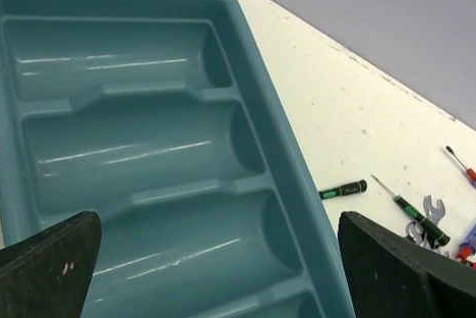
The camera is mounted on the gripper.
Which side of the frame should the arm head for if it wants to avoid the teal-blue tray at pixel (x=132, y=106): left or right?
right
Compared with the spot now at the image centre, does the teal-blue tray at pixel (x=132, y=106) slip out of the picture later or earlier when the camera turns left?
later
